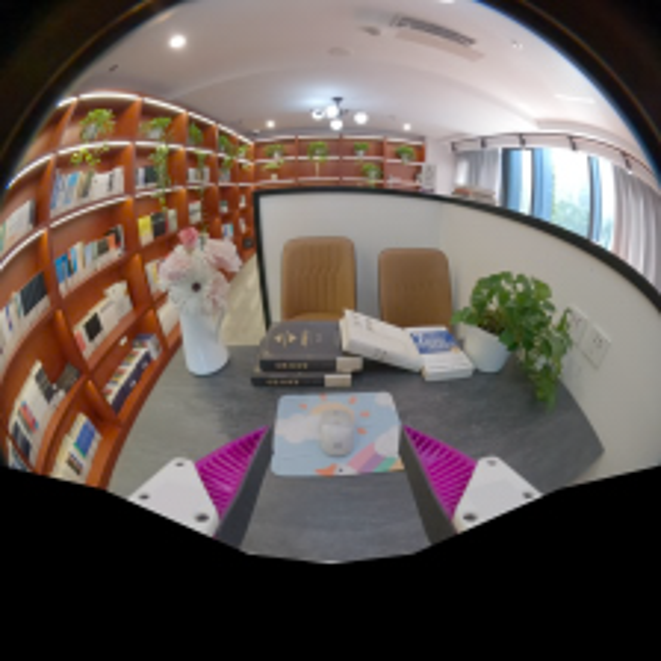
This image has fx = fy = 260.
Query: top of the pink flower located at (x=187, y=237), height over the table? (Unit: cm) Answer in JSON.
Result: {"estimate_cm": 37.0}
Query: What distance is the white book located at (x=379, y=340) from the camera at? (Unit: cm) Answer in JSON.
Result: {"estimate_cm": 61.6}
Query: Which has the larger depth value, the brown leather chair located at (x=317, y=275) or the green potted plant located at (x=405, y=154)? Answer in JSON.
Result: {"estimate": "green potted plant"}
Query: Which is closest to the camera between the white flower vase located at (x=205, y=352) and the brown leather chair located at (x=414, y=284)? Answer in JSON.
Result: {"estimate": "white flower vase"}
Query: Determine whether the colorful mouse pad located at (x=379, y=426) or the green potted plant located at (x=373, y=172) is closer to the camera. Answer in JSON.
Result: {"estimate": "colorful mouse pad"}
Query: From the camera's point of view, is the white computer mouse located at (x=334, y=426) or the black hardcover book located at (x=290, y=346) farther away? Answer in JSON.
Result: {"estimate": "black hardcover book"}
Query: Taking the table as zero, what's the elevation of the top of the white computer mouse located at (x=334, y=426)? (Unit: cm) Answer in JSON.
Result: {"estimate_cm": 3.5}
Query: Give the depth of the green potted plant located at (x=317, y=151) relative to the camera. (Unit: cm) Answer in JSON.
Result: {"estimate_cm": 376.2}
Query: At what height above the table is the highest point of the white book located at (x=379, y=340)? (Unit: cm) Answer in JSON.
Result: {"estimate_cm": 10.9}
